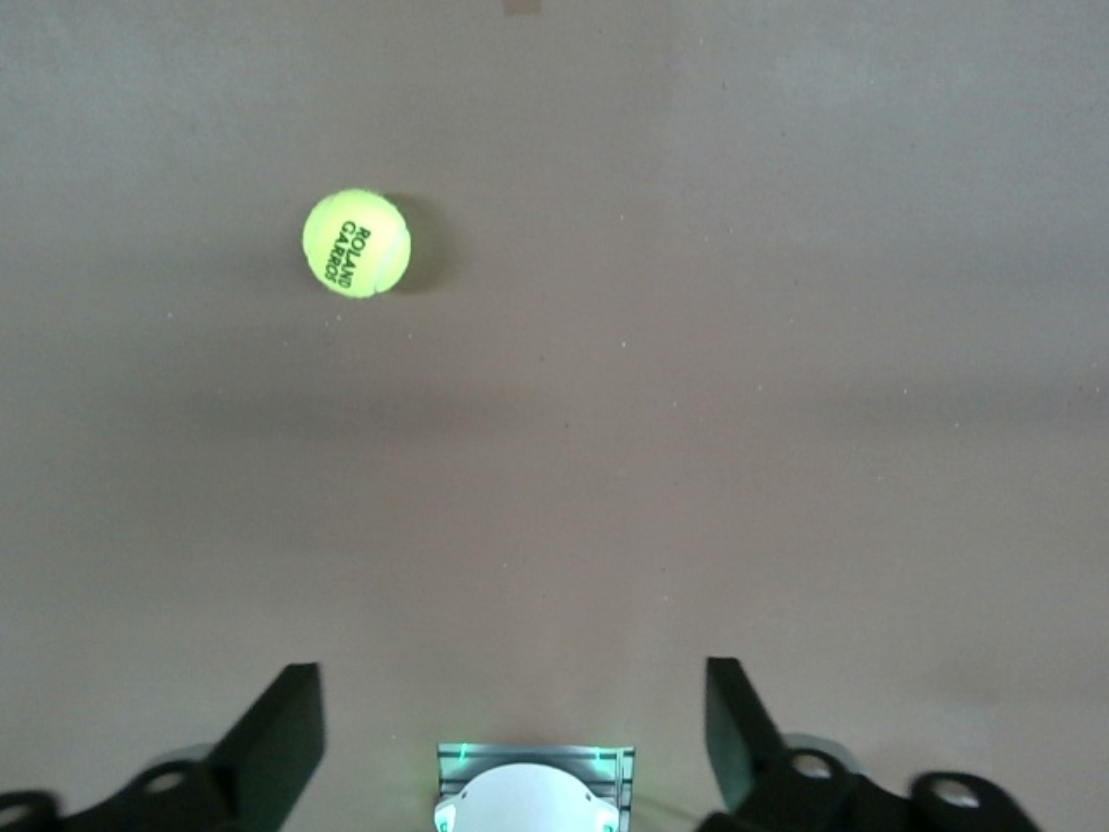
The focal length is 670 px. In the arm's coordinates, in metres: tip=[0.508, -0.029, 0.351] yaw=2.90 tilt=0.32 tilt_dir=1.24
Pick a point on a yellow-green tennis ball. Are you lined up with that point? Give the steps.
Yellow-green tennis ball: pixel (356, 233)
Going straight down, the gripper lands at: (557, 314)
Offset right in the picture ≈ -0.122 m
Offset up in the picture ≈ 0.069 m
Picture right, in the arm's axes = (cos(yaw), sin(yaw)) = (cos(2.90), sin(2.90)) = (-0.971, 0.239)
Picture up, in the arm's axes = (-sin(yaw), cos(yaw)) = (-0.239, -0.971)
Move = offset right · picture right + offset up · picture up = -0.122 · (-0.971, 0.239) + 0.069 · (-0.239, -0.971) = (0.102, -0.096) m
Target = tip + move = (0.508, -0.029) + (0.102, -0.096) = (0.610, -0.125) m
Distance to move = √(0.102² + (-0.096)²) = 0.140 m
Lined up (within 0.02 m)? 0.140 ≥ 0.02, so no
